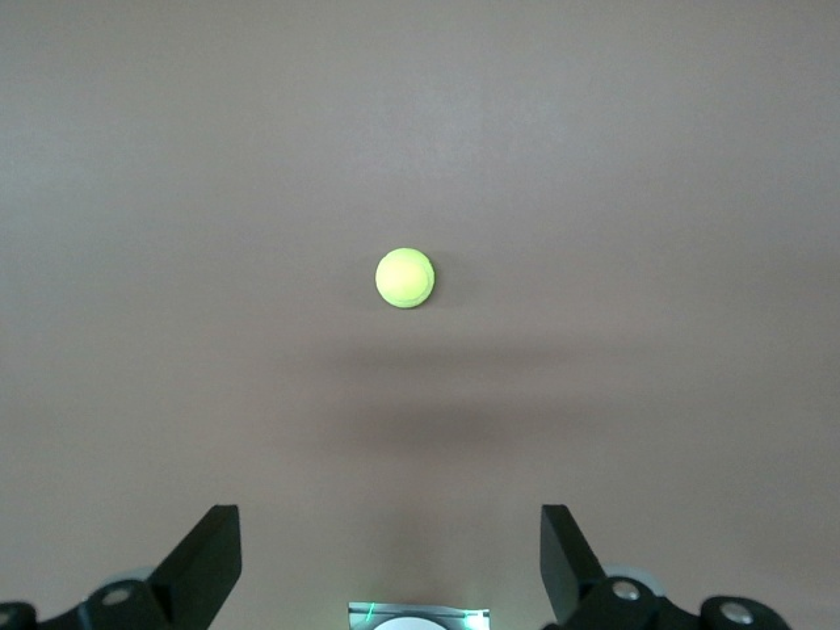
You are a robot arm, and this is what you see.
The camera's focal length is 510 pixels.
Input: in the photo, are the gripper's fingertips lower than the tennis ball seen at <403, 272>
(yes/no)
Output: yes
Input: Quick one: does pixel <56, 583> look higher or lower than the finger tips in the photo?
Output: lower
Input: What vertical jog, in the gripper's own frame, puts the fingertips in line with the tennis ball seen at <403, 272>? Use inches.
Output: up 3.2 inches
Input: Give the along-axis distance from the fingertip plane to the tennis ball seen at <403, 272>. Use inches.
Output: approximately 15.5 inches
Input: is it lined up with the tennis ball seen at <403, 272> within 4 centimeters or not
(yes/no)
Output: no
